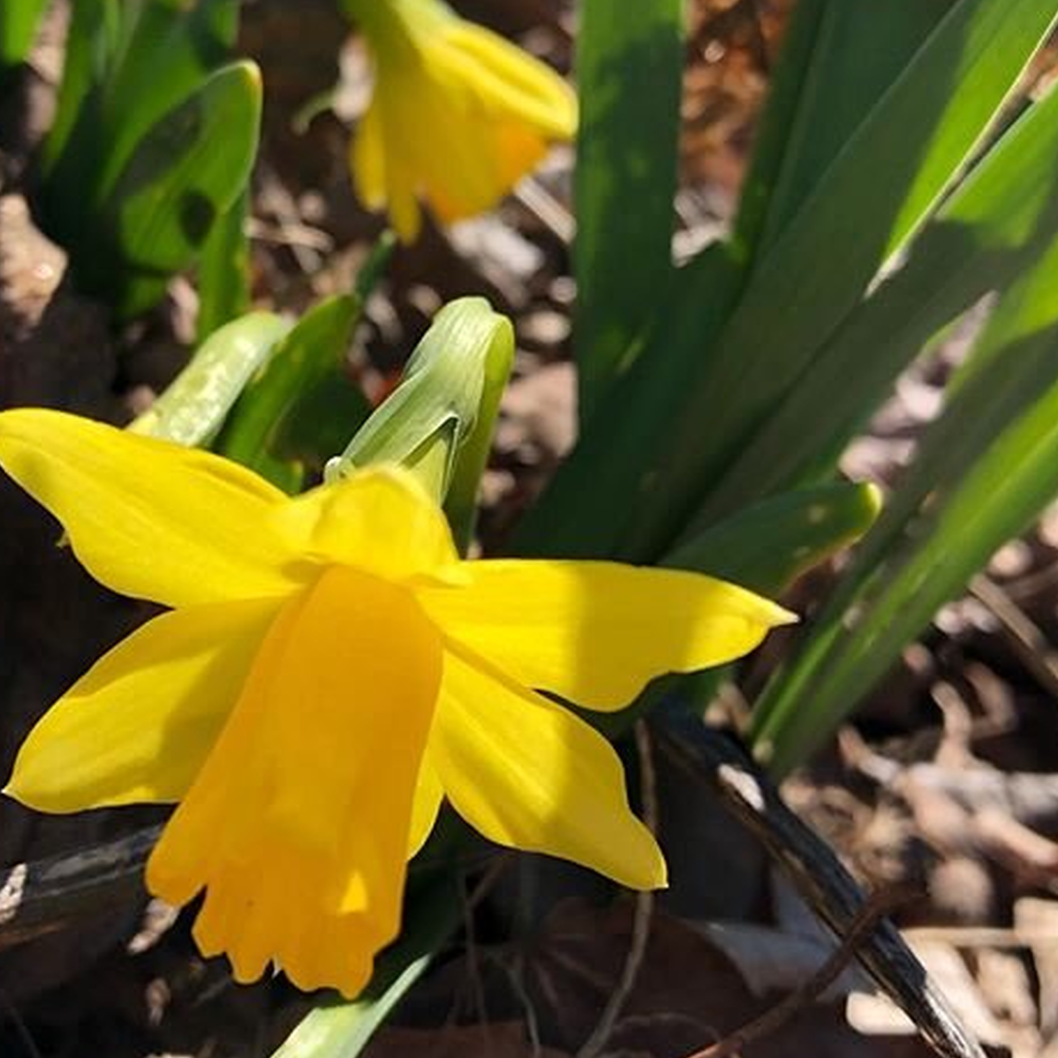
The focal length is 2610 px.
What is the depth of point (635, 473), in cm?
29.3
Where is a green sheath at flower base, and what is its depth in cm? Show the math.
Location: (443, 409)
Edges: (418, 478), (485, 300)
Size in pixels = √((485 − 418)² + (478 − 300)²) = 190 px
Physical size ≈ 1.7 cm
Distance = focal length × physical size / size in pixels = 2610 × 1.7 / 190 = 23.4 cm
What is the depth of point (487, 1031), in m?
0.279
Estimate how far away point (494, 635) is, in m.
0.225
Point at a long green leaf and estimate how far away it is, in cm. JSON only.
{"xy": [1003, 217], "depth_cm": 26.7}
